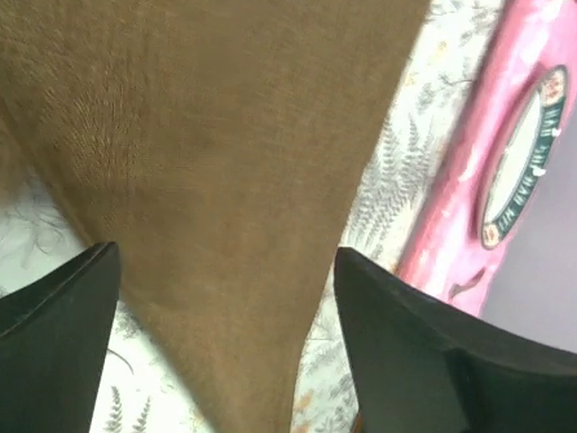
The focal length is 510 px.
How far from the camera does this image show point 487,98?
1.341ft

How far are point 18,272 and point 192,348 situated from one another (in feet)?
0.342

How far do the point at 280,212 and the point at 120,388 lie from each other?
0.372 feet

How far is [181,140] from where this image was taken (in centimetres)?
18.9

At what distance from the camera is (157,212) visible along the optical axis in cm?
19.2

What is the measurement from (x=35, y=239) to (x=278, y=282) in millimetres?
154

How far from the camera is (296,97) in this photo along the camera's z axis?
0.238 meters

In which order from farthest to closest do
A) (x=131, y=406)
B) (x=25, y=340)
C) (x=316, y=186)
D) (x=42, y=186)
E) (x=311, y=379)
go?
1. (x=311, y=379)
2. (x=316, y=186)
3. (x=131, y=406)
4. (x=42, y=186)
5. (x=25, y=340)

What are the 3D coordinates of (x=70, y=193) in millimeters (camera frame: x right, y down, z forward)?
(-70, -7, 157)

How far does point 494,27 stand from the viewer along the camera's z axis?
1.337ft

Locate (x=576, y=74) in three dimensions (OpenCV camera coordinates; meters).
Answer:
(0.347, -0.174, 0.648)

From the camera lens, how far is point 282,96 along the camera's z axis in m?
0.229

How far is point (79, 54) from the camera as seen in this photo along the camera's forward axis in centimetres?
14.2

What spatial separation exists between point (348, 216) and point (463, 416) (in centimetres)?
25.7

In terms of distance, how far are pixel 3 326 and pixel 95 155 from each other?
0.292 ft

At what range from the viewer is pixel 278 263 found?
28.1 cm

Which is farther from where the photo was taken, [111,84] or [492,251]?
[492,251]

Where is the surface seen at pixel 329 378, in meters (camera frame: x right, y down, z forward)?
(0.031, 0.129, 0.417)

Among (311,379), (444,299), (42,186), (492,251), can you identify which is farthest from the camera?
(492,251)

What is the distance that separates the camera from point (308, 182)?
0.900 feet

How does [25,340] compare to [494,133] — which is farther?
[494,133]

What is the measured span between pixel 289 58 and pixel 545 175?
0.627 m

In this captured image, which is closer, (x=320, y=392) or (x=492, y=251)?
(x=320, y=392)
